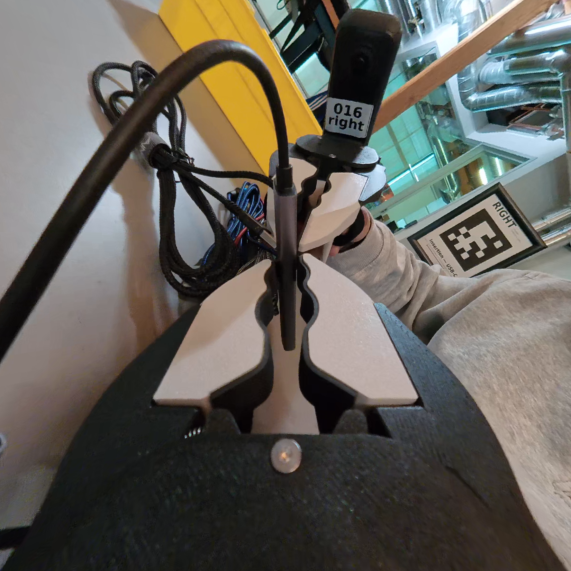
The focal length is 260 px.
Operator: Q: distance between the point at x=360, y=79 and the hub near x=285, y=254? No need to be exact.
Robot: 0.17 m
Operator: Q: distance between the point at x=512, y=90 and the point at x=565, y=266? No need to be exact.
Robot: 1.94 m
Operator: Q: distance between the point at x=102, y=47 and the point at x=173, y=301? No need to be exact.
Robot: 0.22 m
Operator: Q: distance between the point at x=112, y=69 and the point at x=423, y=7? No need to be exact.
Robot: 5.42 m
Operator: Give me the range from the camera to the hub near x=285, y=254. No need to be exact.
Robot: 0.12 m
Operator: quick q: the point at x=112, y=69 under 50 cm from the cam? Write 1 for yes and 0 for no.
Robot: 1
